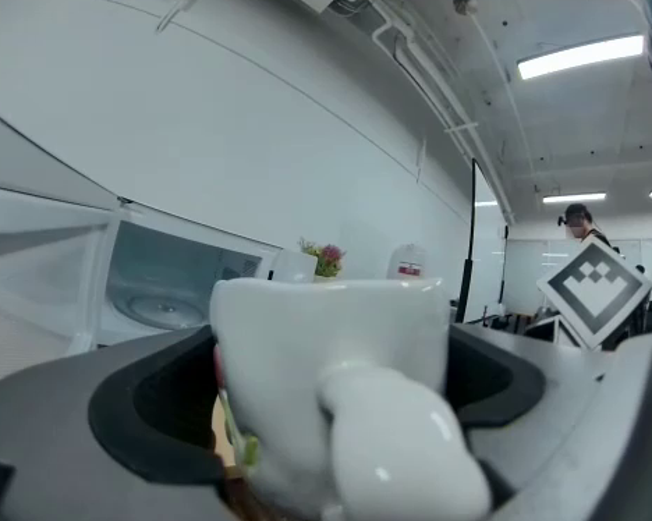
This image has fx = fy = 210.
Comparing pixel (218, 237) and pixel (527, 181), the more distant object is pixel (527, 181).
Given pixel (442, 172) and pixel (371, 84), the farther one from the lens is pixel (442, 172).
The camera sees pixel (491, 105) at a depth of 2.1 m.
The real-world distance between pixel (442, 172) and pixel (432, 117) is approximately 0.8 m.
